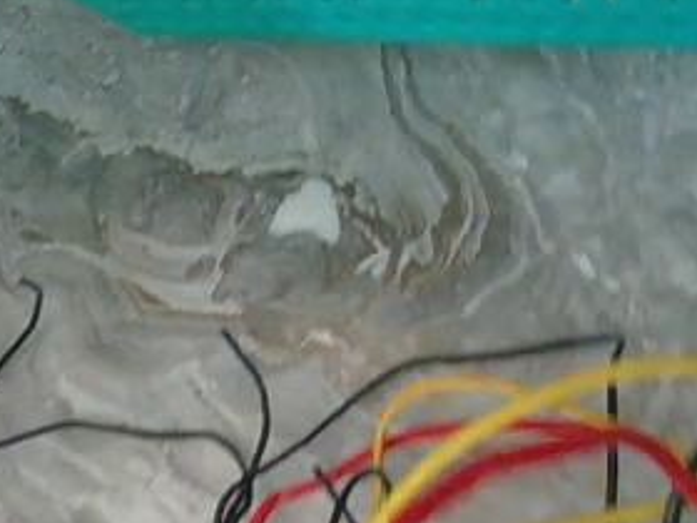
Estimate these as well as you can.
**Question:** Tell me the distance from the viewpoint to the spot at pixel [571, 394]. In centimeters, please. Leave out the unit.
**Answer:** 20.2

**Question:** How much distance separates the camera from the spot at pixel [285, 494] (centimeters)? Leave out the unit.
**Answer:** 22.6

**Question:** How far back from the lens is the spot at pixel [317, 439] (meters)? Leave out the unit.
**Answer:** 0.230

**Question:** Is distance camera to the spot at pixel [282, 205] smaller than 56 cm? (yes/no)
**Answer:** Yes

